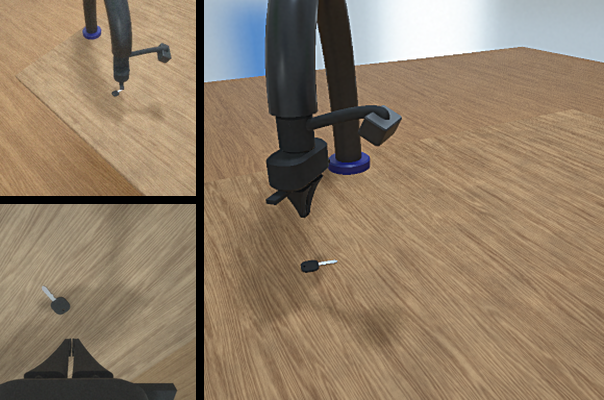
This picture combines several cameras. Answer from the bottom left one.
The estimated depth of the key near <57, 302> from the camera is 23.8 centimetres.
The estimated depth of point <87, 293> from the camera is 24.0 centimetres.
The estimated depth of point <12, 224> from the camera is 18.7 centimetres.
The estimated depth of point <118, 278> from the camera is 23.6 centimetres.
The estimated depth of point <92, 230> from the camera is 20.3 centimetres.
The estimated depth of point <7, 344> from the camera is 26.8 centimetres.
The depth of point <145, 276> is 23.8 centimetres.
